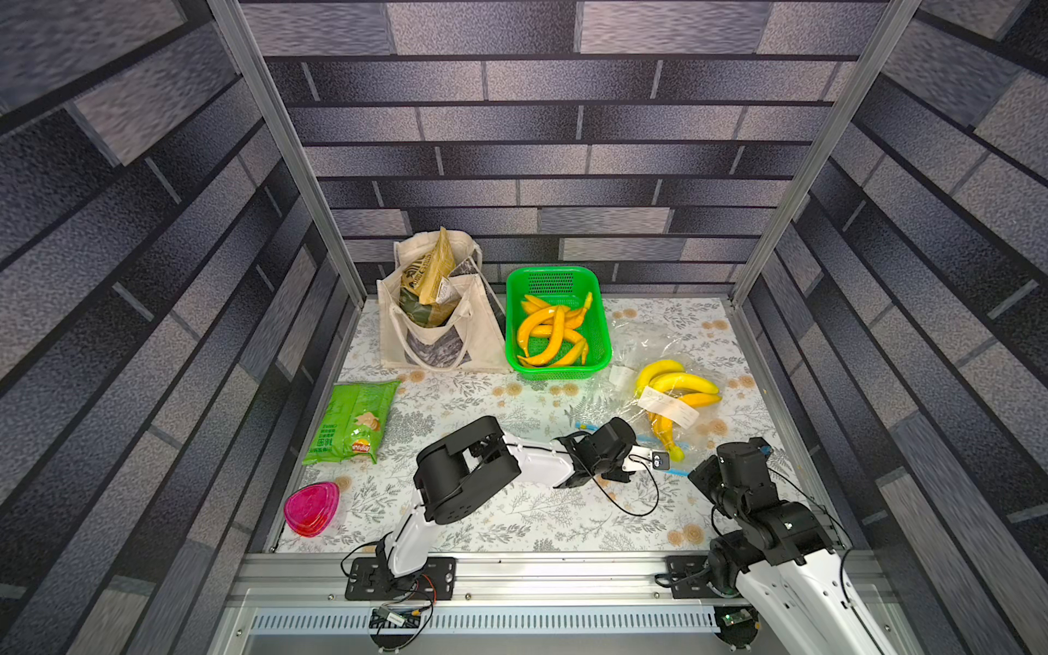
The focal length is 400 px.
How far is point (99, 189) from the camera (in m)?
0.504
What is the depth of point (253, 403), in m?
0.799
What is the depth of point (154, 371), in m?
0.582
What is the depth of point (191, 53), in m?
0.644
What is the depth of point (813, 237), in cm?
94.9
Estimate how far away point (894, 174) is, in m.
0.731
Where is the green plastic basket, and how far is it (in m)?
(563, 286), 1.215 m
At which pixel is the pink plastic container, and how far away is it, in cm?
(309, 509), 73.5 cm
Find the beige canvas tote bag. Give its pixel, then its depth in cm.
(470, 337), 92.0 cm
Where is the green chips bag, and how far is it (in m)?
(354, 418), 0.904 m
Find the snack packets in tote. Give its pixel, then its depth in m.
(422, 275), 0.951 m
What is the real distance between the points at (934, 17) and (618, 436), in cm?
87.8
